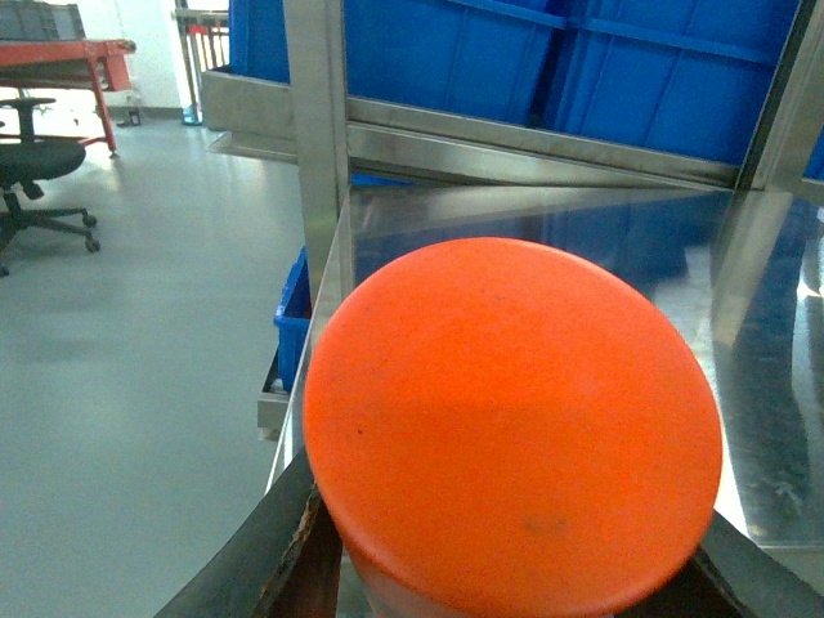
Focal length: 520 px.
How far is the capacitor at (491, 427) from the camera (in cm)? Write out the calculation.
Real size ≈ 5.0 cm
Opposite edges: (304, 427), (719, 427)
Apparent size = 719 - 304 = 415 px
Distance = focal length * real size / apparent size = 520 * 5.0 / 415 = 6.3 cm
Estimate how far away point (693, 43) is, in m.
0.692
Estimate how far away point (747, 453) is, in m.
0.288
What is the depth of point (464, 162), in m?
0.703
